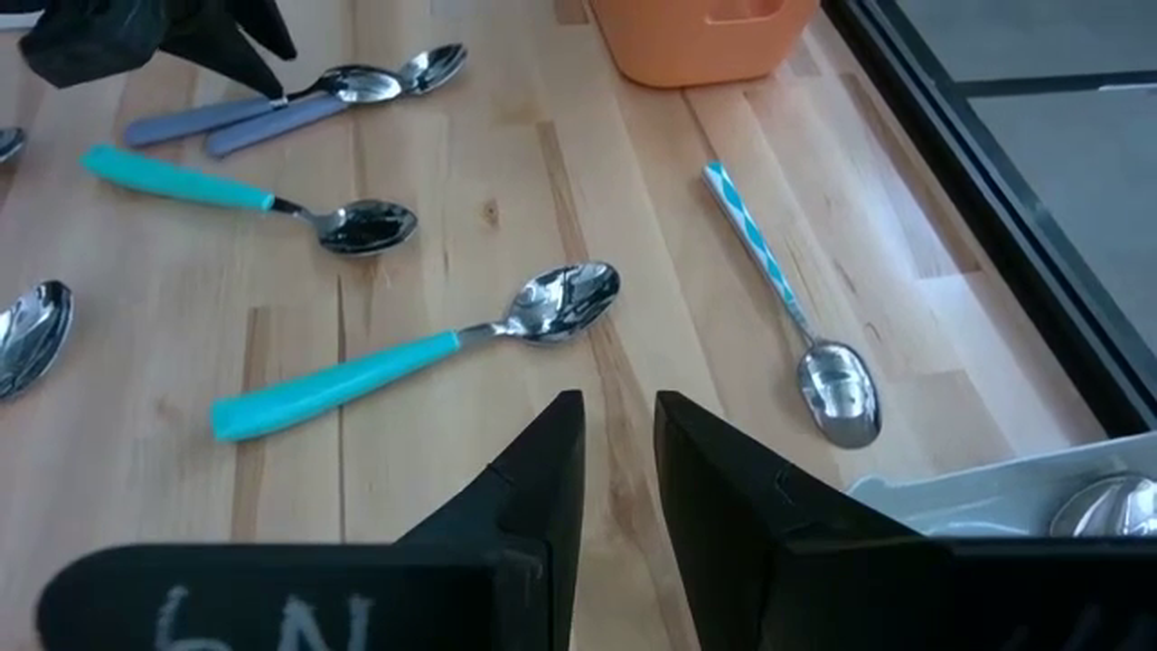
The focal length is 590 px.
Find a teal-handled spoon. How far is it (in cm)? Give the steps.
Position in the image: (564, 299)
Edges: (218, 439), (619, 282)
Size in pixels = √((619 − 218)² + (439 − 282)²) = 431 px
Real size ≈ 19.2 cm
Distance = focal length × real size / size in pixels = 590 × 19.2 / 431 = 26.3 cm
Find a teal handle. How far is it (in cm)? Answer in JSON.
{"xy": [246, 416], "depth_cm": 25.0}
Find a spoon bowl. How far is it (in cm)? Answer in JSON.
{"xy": [38, 317], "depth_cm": 26.6}
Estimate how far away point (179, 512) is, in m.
0.243
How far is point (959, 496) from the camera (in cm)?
24.3
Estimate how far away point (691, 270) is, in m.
0.318
